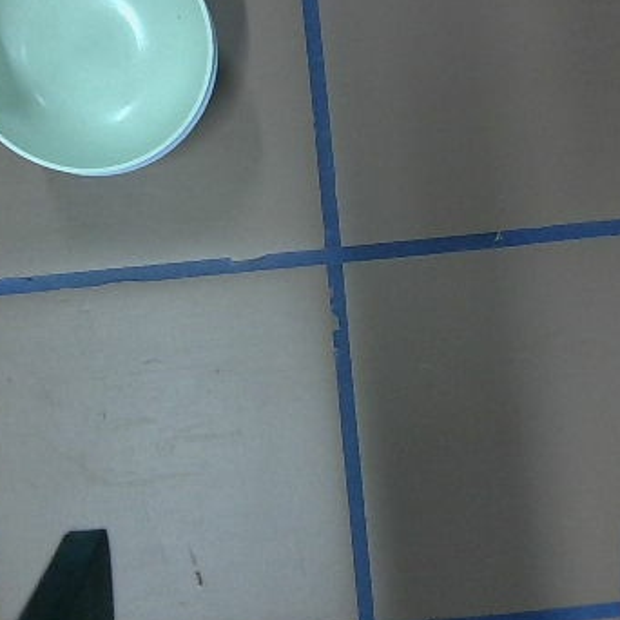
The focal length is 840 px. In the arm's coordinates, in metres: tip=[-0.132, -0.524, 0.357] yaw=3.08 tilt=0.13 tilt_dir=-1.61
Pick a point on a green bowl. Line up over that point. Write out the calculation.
Green bowl: pixel (80, 26)
Going straight down, the gripper lands at: (324, 343)
Gap right in the image ≈ -0.144 m
Gap up in the image ≈ 0.196 m
Image right, in the arm's axes = (cos(yaw), sin(yaw)) = (cos(3.08), sin(3.08)) = (-0.998, 0.062)
Image up, in the arm's axes = (-sin(yaw), cos(yaw)) = (-0.062, -0.998)
Move = gap right * image right + gap up * image up = -0.144 * (-0.998, 0.062) + 0.196 * (-0.062, -0.998) = (0.132, -0.205) m
New position = tip + move = (-0.132, -0.524) + (0.132, -0.205) = (0.000, -0.729) m
Distance to move = sqrt(0.132^2 + (-0.205)^2) = 0.244 m
Already lined up (within 0.02 m)? 0.244 >= 0.02, so no
